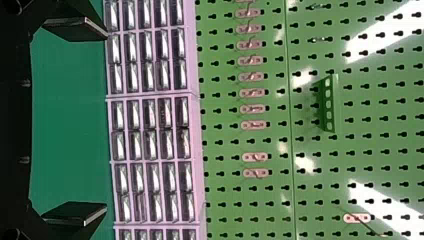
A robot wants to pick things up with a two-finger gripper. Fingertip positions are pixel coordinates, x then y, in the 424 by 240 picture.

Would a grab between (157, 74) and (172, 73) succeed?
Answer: Yes

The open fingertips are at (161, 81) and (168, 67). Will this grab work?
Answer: No

